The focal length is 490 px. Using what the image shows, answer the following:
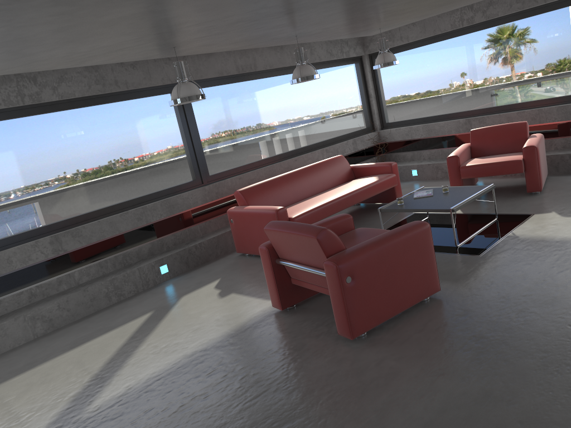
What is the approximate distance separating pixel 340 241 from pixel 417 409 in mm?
1384

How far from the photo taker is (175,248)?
264 inches

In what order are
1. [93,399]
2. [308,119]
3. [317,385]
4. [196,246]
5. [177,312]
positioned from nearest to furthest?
[317,385] → [93,399] → [177,312] → [196,246] → [308,119]

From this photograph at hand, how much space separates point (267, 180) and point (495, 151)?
3.41m

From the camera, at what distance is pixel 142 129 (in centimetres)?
665

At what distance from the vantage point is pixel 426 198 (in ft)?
19.4

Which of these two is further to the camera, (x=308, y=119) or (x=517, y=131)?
(x=308, y=119)

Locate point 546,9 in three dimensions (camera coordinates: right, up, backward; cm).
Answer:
(385, 302, -730)

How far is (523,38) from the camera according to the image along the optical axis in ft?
25.2

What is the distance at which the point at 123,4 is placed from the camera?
10.0ft

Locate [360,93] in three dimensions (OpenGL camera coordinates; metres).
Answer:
(1.48, 2.37, -9.75)

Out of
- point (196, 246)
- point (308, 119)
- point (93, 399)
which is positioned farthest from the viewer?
point (308, 119)

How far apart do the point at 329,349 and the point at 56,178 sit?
4.03 metres

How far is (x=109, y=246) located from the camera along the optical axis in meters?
6.21

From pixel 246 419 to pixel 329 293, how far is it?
4.35 ft

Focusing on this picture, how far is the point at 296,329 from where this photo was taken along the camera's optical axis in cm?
419

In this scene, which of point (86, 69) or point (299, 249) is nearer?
point (299, 249)

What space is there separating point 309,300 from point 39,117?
3.81m

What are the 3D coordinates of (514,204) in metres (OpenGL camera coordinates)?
(2.94, 0.12, -6.34)

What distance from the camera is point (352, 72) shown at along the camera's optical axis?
959 centimetres

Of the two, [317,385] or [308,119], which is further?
[308,119]

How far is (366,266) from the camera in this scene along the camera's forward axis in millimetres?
3715

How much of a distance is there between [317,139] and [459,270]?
15.7 ft
